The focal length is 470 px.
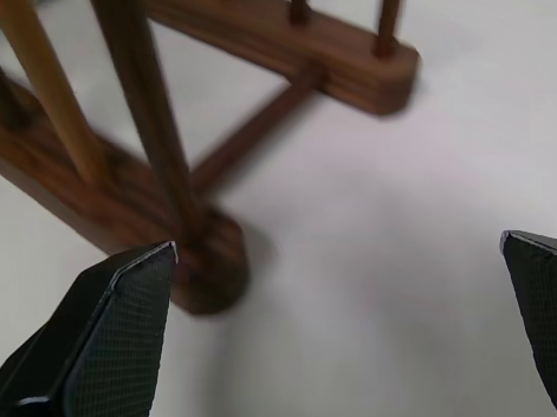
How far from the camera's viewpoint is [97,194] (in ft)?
0.450

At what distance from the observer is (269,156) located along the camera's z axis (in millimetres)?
175

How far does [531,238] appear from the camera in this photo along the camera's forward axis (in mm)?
91

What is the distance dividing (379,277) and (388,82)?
7.8 centimetres

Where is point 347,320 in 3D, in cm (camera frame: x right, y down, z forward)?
(2.0, 3.2, 13.2)

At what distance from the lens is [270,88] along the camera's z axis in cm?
20.2

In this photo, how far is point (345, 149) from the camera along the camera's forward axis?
177mm

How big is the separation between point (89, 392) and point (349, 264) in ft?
0.308

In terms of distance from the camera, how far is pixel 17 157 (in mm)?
152

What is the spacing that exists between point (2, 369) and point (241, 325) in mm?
77

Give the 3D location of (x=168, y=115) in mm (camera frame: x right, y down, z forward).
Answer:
(-22, -18, 94)

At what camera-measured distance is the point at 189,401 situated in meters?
0.118

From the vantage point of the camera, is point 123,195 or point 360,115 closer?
point 123,195

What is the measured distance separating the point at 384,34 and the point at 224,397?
5.42 inches

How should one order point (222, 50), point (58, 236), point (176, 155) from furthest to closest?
point (222, 50), point (58, 236), point (176, 155)

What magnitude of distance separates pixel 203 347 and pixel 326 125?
0.100 m

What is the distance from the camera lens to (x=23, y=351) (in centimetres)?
6.3

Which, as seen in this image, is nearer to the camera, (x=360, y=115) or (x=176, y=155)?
(x=176, y=155)

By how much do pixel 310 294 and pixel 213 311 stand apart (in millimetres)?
29

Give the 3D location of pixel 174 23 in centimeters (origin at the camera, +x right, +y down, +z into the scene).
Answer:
(-5.0, -8.9, 22.8)

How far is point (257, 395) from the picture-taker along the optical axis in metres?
0.119

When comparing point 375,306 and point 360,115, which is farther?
point 360,115

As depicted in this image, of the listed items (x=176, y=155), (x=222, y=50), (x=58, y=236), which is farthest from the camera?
(x=222, y=50)
